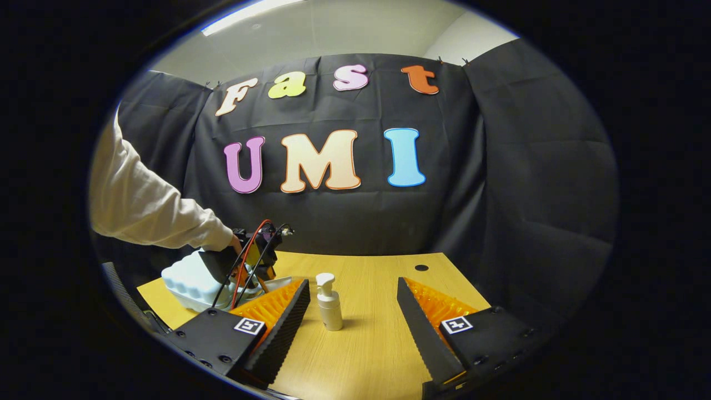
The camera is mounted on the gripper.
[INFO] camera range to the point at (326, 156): 78.3 centimeters
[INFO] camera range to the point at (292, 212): 79.9 centimeters
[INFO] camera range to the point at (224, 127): 80.2 centimeters
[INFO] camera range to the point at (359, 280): 58.0 centimeters
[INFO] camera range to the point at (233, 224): 82.6 centimeters
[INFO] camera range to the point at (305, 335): 30.6 centimeters
